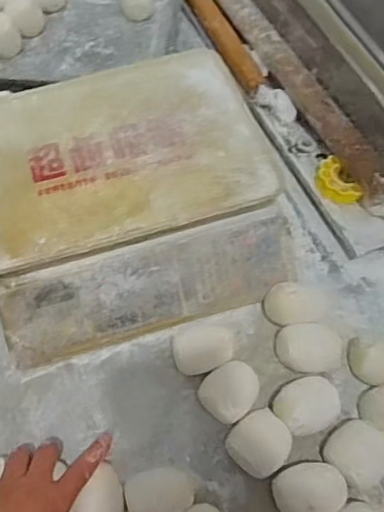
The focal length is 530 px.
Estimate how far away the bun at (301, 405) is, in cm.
54.7
